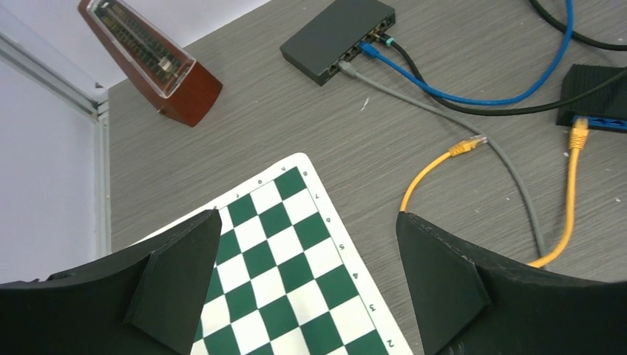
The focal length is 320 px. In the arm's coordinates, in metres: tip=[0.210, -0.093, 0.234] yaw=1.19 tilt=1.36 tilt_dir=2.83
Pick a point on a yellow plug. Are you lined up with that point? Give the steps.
Yellow plug: pixel (475, 140)
Spot straight below the gripper: (371, 288)
Offset right in the picture ≈ 0.136 m
Offset up in the picture ≈ 0.153 m
Picture right, in the arm's axes = (cos(yaw), sin(yaw)) = (cos(1.19), sin(1.19)) = (0.372, 0.928)
Picture up, in the arm's axes = (-sin(yaw), cos(yaw)) = (-0.928, 0.372)
Move = offset right * picture right + offset up * picture up = 0.136 * (0.372, 0.928) + 0.153 * (-0.928, 0.372) = (-0.091, 0.183) m
New position = tip + move = (0.210, -0.093) + (-0.091, 0.183) = (0.119, 0.090) m
Distance to move = sqrt((-0.091)^2 + 0.183^2) = 0.204 m
Lined up (within 0.02 m)? 0.204 >= 0.02, so no
